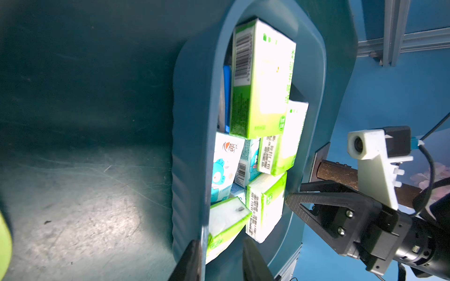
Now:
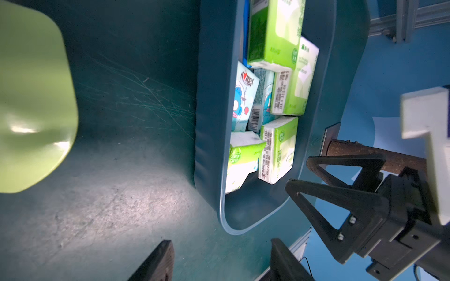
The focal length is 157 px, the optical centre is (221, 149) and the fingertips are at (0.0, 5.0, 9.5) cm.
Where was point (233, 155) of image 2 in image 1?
[213, 243]
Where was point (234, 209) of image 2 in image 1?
[217, 272]
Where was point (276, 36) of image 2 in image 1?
[261, 114]
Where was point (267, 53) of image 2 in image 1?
[251, 132]
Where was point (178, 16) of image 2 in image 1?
[146, 90]
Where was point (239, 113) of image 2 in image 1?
[222, 182]
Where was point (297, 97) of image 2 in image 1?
[285, 158]
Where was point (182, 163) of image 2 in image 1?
[158, 235]
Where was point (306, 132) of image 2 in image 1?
[296, 178]
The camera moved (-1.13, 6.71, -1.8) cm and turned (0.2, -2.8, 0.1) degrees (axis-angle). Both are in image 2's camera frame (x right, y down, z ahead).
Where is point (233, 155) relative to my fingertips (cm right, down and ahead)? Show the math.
In image 1: (213, 243)
Lens distortion: small
Corrected for the turn = (213, 243) rotated by (-0.2, 2.8, -0.1) degrees = (221, 244)
Shift in y = 244 − 155 = 89 px
Pixels from centre = 244 − 149 = 95 px
Depth = (focal length × move down − pixels from centre × move ahead) ÷ shift = (157 × 6.71 − 95 × (-1.8)) ÷ 89 = (1053.47 − (-171)) ÷ 89 = 1224.47 ÷ 89 = 13.8 cm
Right of the camera = (x − centre x) × depth ÷ focal length = (233 − 221) × 13.8 ÷ 157 = 1.1 cm
Down from the camera = (y − centre y) × depth ÷ focal length = (155 − 149) × 13.8 ÷ 157 = 0.5 cm
From the fingertips = (right, down, depth) − fingertips = (1.1, 0.5, 13.8) − (0.0, 5.0, 9.5) = (1.1, -4.5, 4.3) cm
Would closing now pinch that exact spot? no
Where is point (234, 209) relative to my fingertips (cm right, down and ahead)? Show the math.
In image 1: (217, 272)
Lens distortion: small
Corrected for the turn = (217, 272) rotated by (-0.2, 2.8, -0.1) degrees = (225, 273)
Shift in y = 273 − 209 = 64 px
Pixels from centre = 273 − 149 = 124 px
Depth = (focal length × move down − pixels from centre × move ahead) ÷ shift = (157 × 6.71 − 124 × (-1.8)) ÷ 64 = (1053.47 − (-223.2)) ÷ 64 = 1276.67 ÷ 64 = 19.9 cm
Right of the camera ≈ 1.6 cm
Down from the camera ≈ 7.0 cm
From the fingertips = (right, down, depth) − fingertips = (1.6, 7.0, 19.9) − (0.0, 5.0, 9.5) = (1.6, 2.0, 10.4) cm
Would closing now pinch that exact spot? no
